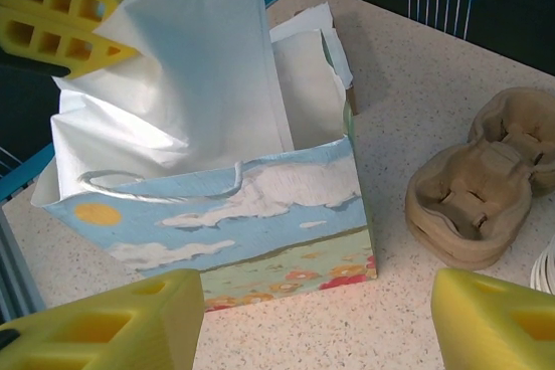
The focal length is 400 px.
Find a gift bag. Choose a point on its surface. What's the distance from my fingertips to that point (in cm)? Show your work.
Where the fingertips would meet: pixel (316, 288), depth ≈ 9.3 cm
Gift bag: pixel (243, 190), depth ≈ 26.0 cm
Ahead = object depth − fingertip depth = 26.0 − 9.3 = 16.7 cm
Right of the fingertips ≈ -4.6 cm
Down from the fingertips ≈ -0.2 cm
Straight-line distance = √(ahead² + right² + down²) = √(16.7² + (-4.6)² + (-0.2)²) = 17.3 cm
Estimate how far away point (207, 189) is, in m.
0.254
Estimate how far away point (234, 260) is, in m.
0.348
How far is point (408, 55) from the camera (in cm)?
64.2
